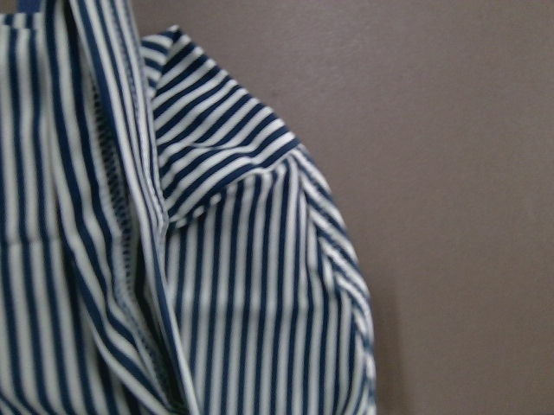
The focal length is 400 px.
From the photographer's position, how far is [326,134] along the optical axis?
0.16 metres

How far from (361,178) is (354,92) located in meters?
0.04

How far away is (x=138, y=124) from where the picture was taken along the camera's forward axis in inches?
5.35

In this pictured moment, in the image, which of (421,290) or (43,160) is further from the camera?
(421,290)

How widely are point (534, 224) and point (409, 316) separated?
0.07 m

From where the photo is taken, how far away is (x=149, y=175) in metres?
0.14

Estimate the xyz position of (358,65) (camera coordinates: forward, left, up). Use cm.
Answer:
(16.7, -3.4, 5.9)

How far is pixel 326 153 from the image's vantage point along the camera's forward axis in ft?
0.53

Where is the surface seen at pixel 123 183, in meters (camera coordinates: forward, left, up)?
(0.134, 0.052, 0.008)

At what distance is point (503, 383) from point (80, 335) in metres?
0.17

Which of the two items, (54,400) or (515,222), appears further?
(515,222)

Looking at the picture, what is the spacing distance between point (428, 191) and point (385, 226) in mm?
24

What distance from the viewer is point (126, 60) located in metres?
0.14

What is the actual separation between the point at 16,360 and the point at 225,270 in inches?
2.89

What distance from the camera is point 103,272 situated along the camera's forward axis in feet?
0.43

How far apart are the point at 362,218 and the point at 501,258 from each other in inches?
2.56

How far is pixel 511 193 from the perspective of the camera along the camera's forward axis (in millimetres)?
175

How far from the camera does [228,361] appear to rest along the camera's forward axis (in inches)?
5.60

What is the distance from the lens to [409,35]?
17.2 cm

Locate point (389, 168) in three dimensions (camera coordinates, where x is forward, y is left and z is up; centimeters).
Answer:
(16.5, -4.6, 1.6)
